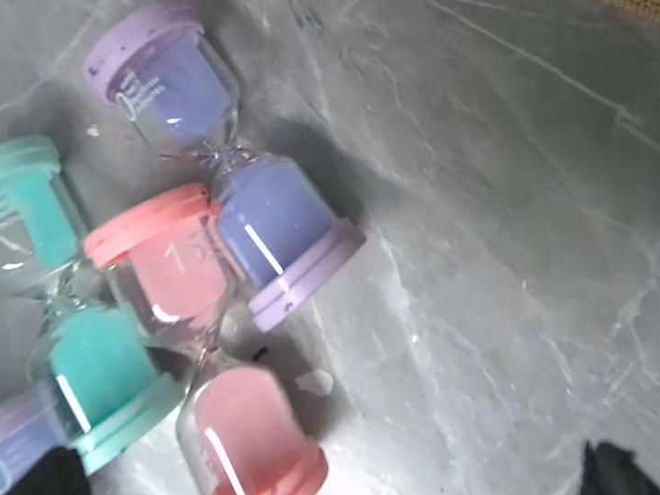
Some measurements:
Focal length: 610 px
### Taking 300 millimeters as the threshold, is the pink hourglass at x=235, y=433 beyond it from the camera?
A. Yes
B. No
B

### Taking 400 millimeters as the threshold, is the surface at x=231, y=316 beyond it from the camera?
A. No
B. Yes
A

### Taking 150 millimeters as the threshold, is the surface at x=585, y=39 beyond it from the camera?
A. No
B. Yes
B

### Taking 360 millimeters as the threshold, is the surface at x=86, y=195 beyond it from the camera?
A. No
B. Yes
A

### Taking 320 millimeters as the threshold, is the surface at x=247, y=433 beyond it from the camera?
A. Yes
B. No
B

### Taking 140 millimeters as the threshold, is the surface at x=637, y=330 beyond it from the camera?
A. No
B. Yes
B

